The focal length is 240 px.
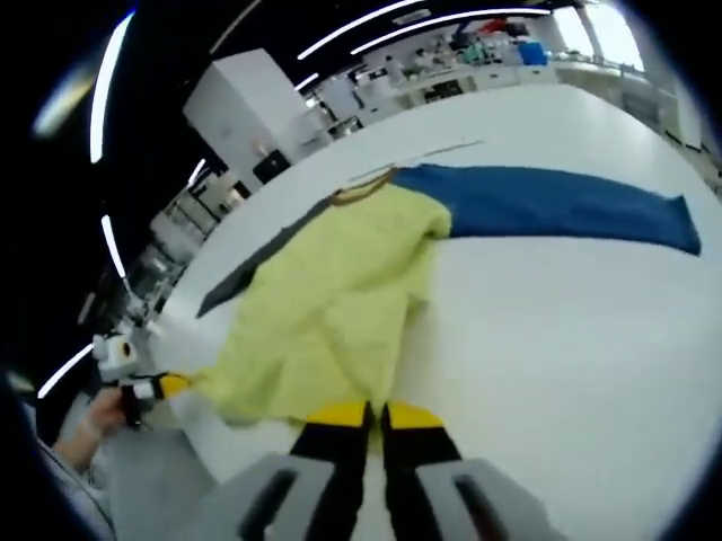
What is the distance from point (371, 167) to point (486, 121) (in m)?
0.28

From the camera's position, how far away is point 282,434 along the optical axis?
179mm

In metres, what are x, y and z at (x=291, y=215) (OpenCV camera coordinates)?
(-0.194, -0.178, 0.526)

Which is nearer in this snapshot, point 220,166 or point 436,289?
point 436,289

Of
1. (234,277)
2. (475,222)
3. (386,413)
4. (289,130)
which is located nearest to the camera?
(386,413)

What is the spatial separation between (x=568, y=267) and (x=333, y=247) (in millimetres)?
272

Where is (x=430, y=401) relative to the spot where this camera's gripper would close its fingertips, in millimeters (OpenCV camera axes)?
(27, 19, 14)

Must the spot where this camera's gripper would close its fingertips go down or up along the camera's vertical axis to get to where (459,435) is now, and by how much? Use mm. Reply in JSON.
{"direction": "down", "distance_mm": 34}

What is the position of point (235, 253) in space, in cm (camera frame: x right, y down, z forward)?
(-41.6, -11.1, 62.6)

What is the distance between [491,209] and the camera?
21.3cm

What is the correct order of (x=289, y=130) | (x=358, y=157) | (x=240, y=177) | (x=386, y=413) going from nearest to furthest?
(x=386, y=413) < (x=358, y=157) < (x=289, y=130) < (x=240, y=177)

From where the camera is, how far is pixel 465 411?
0.413 ft

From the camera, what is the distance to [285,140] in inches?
88.69

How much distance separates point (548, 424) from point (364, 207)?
0.34 m

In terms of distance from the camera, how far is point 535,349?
0.406 ft

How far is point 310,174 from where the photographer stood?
28.76 inches

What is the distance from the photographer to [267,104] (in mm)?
1993

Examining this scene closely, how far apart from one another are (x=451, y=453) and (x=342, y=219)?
344mm

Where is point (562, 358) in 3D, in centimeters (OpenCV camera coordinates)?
(12.0, 4.4, 10.9)

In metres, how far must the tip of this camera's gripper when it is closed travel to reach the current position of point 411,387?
0.03

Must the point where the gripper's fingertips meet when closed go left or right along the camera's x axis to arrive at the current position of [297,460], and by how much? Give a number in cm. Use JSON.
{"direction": "left", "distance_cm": 3.4}

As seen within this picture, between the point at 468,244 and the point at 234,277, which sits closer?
the point at 468,244

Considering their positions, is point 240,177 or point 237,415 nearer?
point 237,415

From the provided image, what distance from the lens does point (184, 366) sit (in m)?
0.39

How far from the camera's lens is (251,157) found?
2365mm

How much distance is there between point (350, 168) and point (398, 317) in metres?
0.50

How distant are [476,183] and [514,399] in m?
0.25
